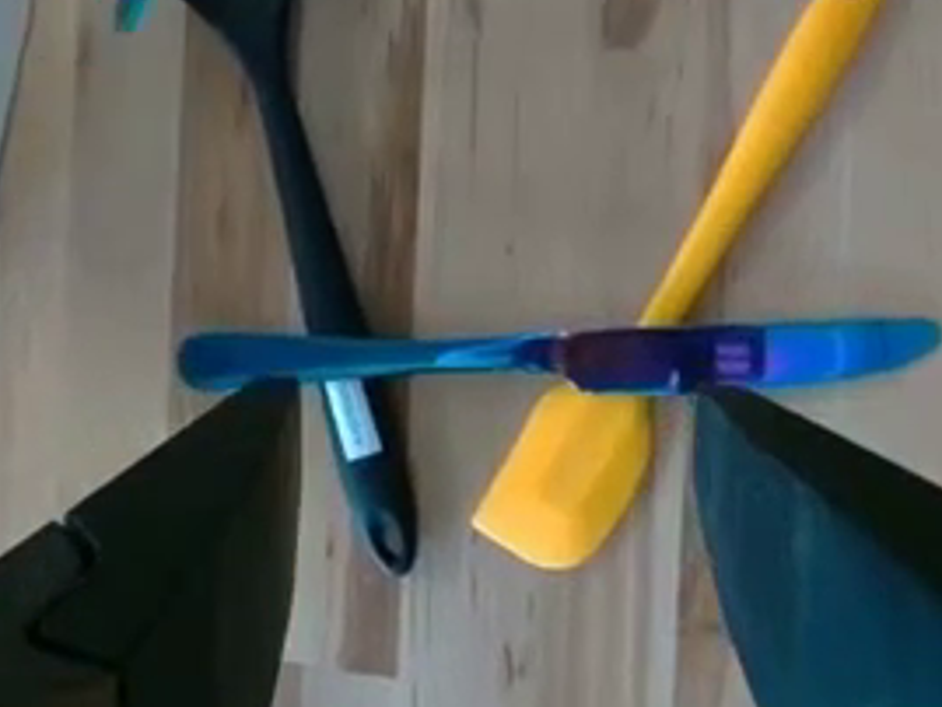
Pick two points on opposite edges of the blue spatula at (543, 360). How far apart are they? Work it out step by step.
Physical span ≈ 22.8 cm
Edges: (176, 367), (926, 354)
Span in pixels = √((926 - 176)² + (367 - 354)²) = 750 px
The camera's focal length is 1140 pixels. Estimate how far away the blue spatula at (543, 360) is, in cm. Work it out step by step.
Depth = focal length · physical span / span in pixels = 1140 · 22.8 / 750 = 34.7 cm
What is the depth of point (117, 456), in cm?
40.6
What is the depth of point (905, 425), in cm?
32.8
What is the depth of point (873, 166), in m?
0.332
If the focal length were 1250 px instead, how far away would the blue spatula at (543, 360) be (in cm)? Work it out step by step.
Depth = focal length · physical span / span in pixels = 1250 · 22.8 / 750 = 38.0 cm
